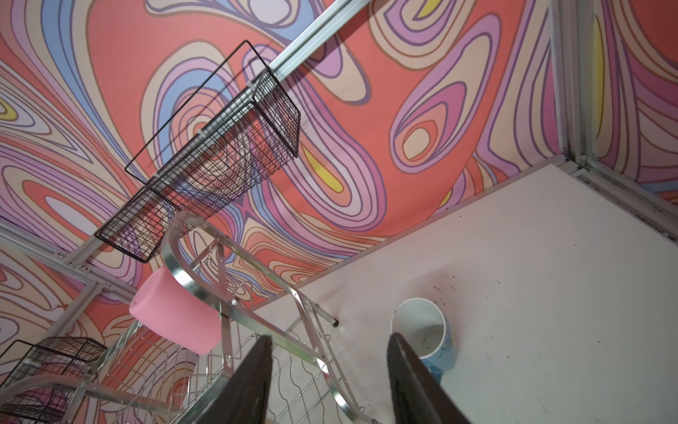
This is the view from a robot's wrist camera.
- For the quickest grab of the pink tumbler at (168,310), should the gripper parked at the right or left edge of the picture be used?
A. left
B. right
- A
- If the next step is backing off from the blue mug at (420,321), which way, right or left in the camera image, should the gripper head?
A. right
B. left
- B
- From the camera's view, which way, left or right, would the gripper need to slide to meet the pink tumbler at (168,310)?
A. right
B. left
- B
